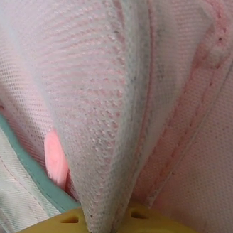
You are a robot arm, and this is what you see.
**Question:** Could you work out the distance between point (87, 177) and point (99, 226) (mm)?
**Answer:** Somewhere around 13 mm.

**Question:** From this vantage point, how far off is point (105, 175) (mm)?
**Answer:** Around 73 mm.

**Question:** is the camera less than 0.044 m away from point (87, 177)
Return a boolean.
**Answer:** false

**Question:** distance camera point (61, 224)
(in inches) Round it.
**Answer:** I'd say 3 in.

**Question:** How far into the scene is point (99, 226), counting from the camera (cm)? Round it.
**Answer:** The depth is 7 cm.

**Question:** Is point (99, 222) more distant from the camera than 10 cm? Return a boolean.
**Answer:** false

